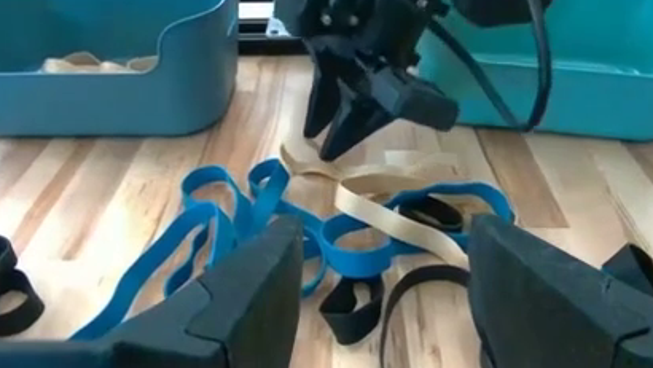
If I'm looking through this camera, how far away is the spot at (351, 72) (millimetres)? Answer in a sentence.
The camera is 364 mm from the spot at (351, 72).
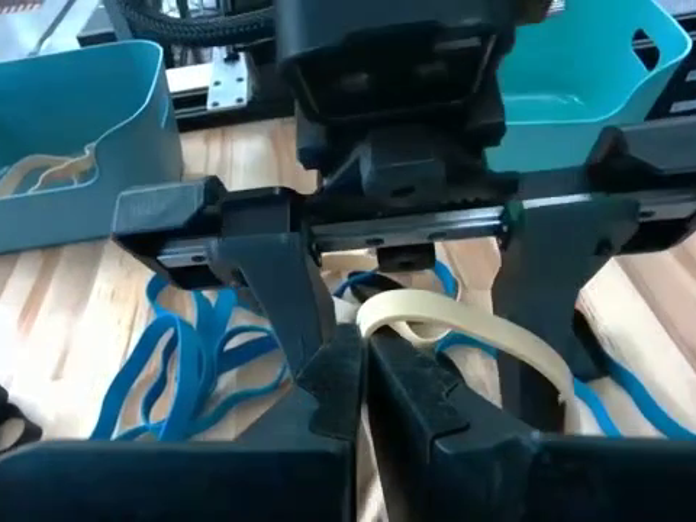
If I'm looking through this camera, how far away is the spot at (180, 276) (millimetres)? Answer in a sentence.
The camera is 173 mm from the spot at (180, 276).
